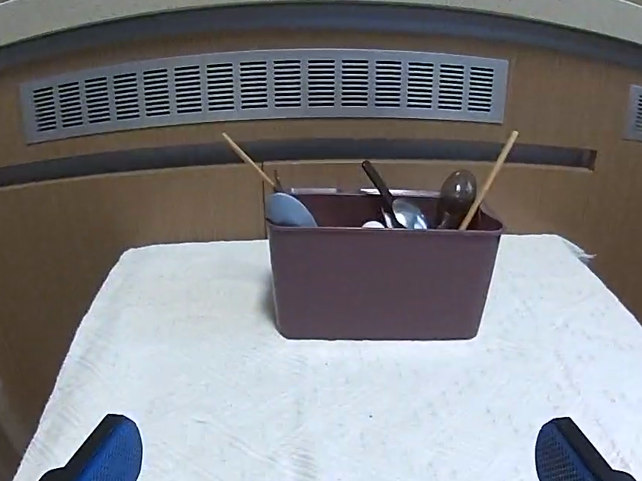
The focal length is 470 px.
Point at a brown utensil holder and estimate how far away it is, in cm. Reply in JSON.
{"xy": [341, 277], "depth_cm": 37.0}
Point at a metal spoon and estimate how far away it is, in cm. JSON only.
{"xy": [404, 213], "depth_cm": 40.0}
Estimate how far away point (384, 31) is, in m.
0.466
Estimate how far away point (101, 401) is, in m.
0.320
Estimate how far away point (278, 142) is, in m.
0.525
